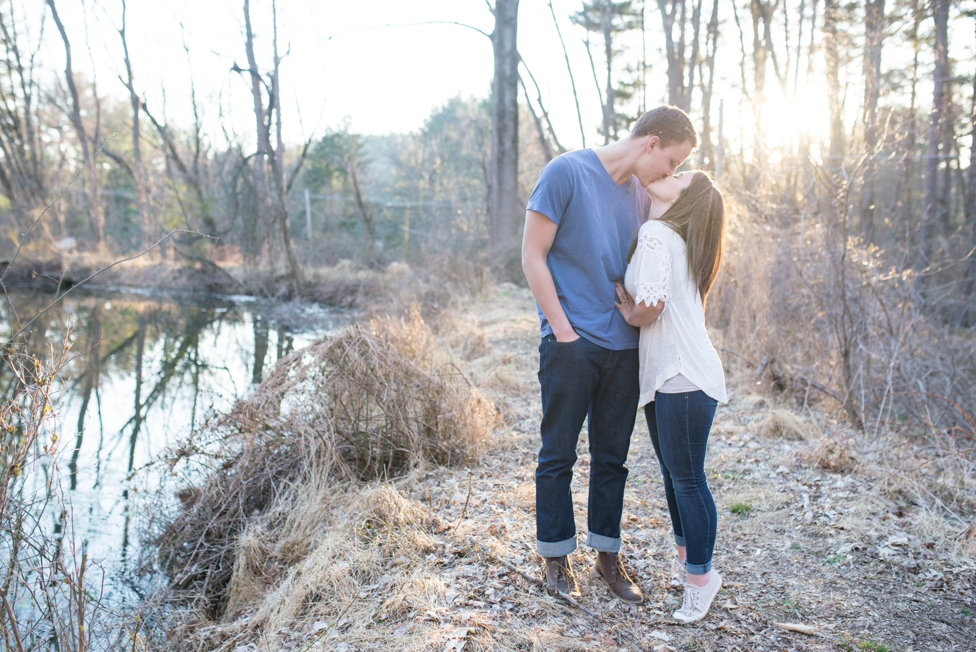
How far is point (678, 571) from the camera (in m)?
2.641
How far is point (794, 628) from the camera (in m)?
2.361
